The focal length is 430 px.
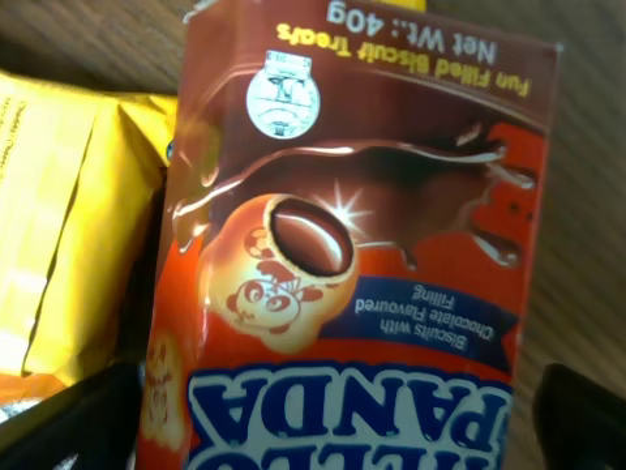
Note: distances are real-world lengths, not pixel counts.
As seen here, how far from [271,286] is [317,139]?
2.4 centimetres

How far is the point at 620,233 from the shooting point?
4.87 inches

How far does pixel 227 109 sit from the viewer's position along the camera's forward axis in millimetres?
67

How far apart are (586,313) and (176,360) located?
11.8cm

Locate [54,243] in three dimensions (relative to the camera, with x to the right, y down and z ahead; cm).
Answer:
(-4.9, 0.2, 8.2)

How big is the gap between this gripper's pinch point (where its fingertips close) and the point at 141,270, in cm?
5.2

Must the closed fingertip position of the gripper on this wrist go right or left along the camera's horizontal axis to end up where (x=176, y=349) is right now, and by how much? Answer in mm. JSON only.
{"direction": "left", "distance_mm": 27}

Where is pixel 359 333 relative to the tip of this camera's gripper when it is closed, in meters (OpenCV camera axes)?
(0.003, -0.018, -0.027)

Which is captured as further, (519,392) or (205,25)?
(519,392)

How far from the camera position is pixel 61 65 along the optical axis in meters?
0.103

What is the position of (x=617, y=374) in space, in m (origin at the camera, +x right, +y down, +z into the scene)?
(0.096, 0.044, 0.126)

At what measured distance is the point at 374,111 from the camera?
6.8cm

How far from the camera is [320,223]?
68mm

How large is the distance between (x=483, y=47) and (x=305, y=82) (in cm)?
3.1

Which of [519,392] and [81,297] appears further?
[519,392]

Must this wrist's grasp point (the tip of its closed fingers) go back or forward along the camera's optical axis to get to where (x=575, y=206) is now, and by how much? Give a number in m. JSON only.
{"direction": "forward", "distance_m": 0.026}

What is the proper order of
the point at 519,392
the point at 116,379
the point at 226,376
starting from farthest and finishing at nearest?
the point at 519,392 > the point at 116,379 > the point at 226,376

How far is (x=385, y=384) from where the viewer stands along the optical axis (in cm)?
6.8

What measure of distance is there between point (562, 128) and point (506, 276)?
2.87 inches

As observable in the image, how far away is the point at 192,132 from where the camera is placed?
0.074 m

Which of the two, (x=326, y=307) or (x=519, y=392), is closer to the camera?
(x=326, y=307)

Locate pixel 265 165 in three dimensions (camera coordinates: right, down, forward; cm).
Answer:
(-0.7, -1.1, 6.7)

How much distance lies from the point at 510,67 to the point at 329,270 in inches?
1.84

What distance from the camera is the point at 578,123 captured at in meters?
0.120

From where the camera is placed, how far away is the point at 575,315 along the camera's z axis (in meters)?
0.123

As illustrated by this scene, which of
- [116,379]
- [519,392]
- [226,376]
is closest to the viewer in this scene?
[226,376]
